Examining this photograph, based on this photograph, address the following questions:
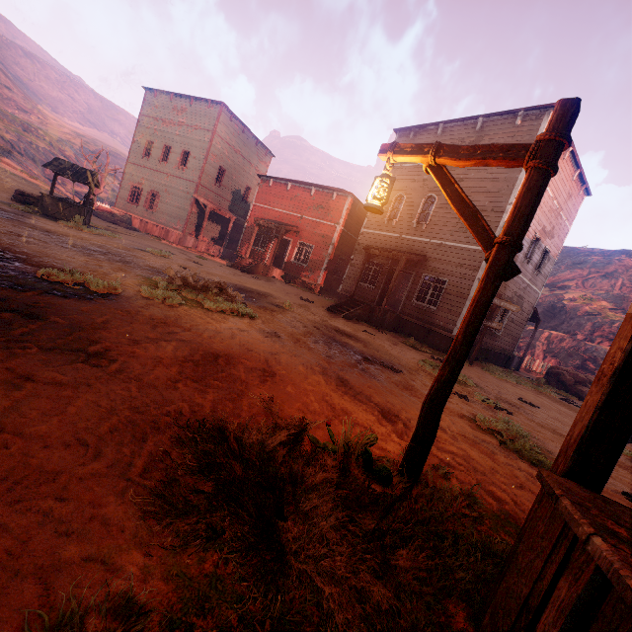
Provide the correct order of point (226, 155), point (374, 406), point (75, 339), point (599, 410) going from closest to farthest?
point (599, 410) < point (75, 339) < point (374, 406) < point (226, 155)

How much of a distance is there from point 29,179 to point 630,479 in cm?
3420

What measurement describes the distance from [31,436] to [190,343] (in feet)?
8.39

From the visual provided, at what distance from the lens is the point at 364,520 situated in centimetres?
202

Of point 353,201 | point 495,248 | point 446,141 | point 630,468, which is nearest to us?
point 495,248

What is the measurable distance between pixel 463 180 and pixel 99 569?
17.8m

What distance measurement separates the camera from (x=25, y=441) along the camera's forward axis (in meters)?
1.85

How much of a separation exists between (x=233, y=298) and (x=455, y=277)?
11.0 meters

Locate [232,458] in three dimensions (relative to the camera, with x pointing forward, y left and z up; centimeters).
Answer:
(167, 44, -75)

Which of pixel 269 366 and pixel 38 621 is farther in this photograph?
pixel 269 366

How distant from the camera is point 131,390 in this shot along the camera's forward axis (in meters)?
2.76

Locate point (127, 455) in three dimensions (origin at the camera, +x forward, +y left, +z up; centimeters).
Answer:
(201, 119, -89)

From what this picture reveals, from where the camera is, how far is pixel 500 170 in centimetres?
1405

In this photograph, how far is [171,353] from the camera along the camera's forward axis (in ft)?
12.7

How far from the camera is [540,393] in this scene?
1252 cm

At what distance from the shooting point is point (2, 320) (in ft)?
10.4

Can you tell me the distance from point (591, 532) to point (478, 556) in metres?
1.39

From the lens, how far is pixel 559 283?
41.7m

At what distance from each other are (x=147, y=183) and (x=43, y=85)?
3212 inches

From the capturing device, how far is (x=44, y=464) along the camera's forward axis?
5.75 ft

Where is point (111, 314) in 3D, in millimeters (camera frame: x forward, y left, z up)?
(4391, 2847, 21)

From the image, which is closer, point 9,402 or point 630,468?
point 9,402

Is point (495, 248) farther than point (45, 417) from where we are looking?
Yes
